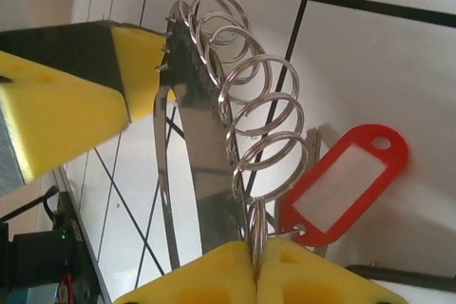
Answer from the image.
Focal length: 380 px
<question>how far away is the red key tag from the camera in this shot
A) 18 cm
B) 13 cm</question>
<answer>B</answer>
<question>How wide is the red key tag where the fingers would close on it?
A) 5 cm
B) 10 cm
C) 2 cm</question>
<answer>C</answer>
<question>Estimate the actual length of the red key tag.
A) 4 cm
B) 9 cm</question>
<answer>A</answer>
